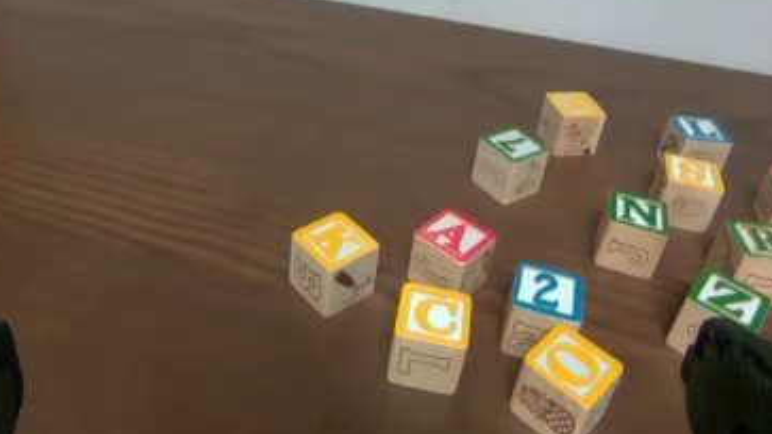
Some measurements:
With col = 1 - int(2 * x / width), which index would the block seen at 571,371 get, column 1 or column 0?
(a) column 0
(b) column 1
a
Mirror this picture across its horizontal midline: is the yellow-faced cube seen at 571,124 now left or right of centre?
(a) left
(b) right
b
If you read the photo like a line of Hebrew text, does the yellow-faced cube seen at 571,124 come before or after the middle?
(a) after
(b) before
b
Rotating the image by a half turn, which half holds the block seen at 571,371, left or right?
(a) right
(b) left
b
